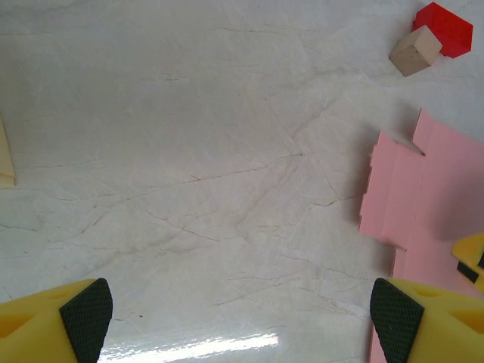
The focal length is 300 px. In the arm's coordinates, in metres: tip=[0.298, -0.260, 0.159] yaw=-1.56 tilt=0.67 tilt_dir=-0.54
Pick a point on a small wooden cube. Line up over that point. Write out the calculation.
Small wooden cube: pixel (416, 52)
Where the gripper would land: (167, 247)
Gap right in the image ≈ 0.229 m
Gap up in the image ≈ 0.180 m
Image right, in the arm's axes = (cos(yaw), sin(yaw)) = (cos(-1.56), sin(-1.56)) = (0.011, -1.000)
Image up, in the arm's axes = (-sin(yaw), cos(yaw)) = (1.000, 0.011)
Move = gap right * image right + gap up * image up = 0.229 * (0.011, -1.000) + 0.180 * (1.000, 0.011) = (0.183, -0.227) m
Target = tip + move = (0.298, -0.260) + (0.183, -0.227) = (0.481, -0.487) m
Distance to move = sqrt(0.183^2 + (-0.227)^2) = 0.292 m
Already lined up (within 0.02 m)? 0.292 >= 0.02, so no
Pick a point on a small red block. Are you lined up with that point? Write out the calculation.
Small red block: pixel (451, 29)
Where the gripper would land: (167, 247)
Gap right in the image ≈ 0.285 m
Gap up in the image ≈ 0.217 m
Image right, in the arm's axes = (cos(yaw), sin(yaw)) = (cos(-1.56), sin(-1.56)) = (0.011, -1.000)
Image up, in the arm's axes = (-sin(yaw), cos(yaw)) = (1.000, 0.011)
Move = gap right * image right + gap up * image up = 0.285 * (0.011, -1.000) + 0.217 * (1.000, 0.011) = (0.220, -0.283) m
Target = tip + move = (0.298, -0.260) + (0.220, -0.283) = (0.518, -0.543) m
Distance to move = sqrt(0.220^2 + (-0.283)^2) = 0.358 m
Lined up (within 0.02 m)? 0.358 >= 0.02, so no
